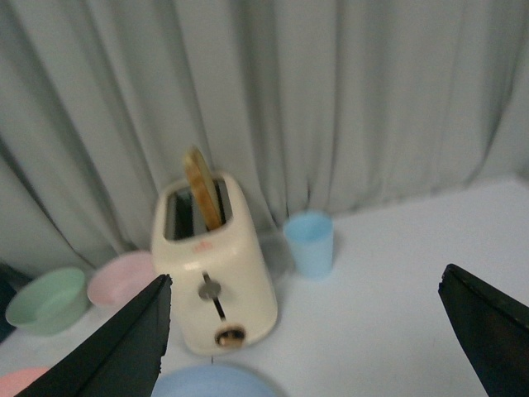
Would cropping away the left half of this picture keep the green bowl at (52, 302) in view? no
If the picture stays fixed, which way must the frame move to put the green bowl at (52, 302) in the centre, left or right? left
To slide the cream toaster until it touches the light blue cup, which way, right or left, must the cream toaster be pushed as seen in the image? right
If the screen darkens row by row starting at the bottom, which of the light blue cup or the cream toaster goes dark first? the cream toaster
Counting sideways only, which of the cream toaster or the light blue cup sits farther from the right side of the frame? the cream toaster
